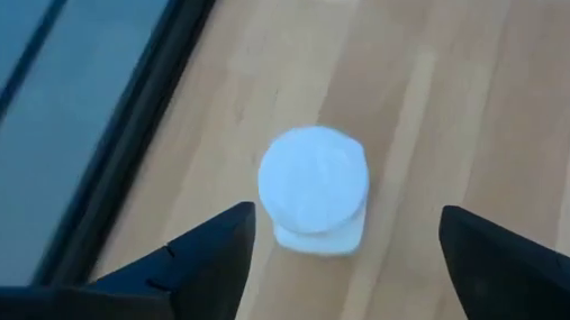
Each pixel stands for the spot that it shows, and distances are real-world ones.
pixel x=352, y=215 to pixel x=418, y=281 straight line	9 centimeters
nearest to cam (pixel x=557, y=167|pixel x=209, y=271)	Pixel x=209, y=271
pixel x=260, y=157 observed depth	23 centimeters
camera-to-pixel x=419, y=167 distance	20 centimeters
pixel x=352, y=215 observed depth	13 centimeters
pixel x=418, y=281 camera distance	19 centimeters
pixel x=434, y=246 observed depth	19 centimeters
